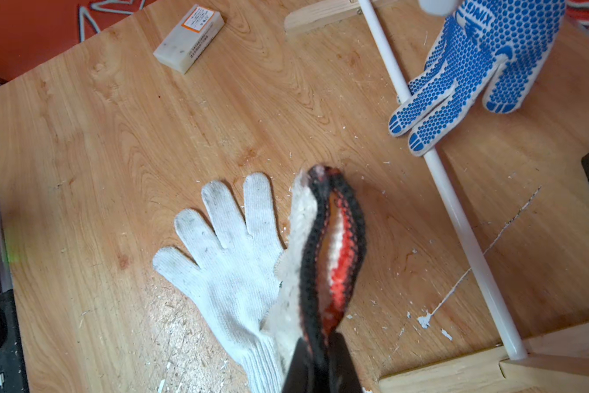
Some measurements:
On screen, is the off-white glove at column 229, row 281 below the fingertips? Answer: no
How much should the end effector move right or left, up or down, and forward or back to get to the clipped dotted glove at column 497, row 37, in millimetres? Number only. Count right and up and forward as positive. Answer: +129, +81, +178
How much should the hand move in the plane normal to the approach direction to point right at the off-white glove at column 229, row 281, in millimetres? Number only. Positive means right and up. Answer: -92, -123
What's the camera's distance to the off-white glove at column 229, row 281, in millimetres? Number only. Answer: 291
